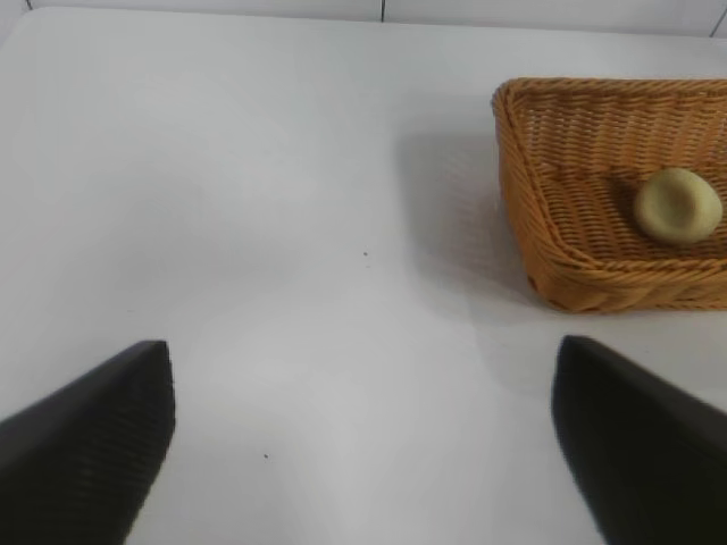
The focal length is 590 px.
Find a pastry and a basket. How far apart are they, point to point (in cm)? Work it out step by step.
Pastry: at (678, 204), depth: about 44.7 cm
Basket: at (534, 217), depth: about 37.5 cm
Difference across the image: about 12.9 cm
Depth difference = 44.7 - 37.5 = 7.2 cm
Straight-line distance = sqrt(difference across the image^2 + depth difference^2) = sqrt(12.9^2 + 7.2^2) = 14.8 cm
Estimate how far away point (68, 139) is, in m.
0.518
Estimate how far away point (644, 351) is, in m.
0.416
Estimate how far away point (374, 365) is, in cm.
39.9
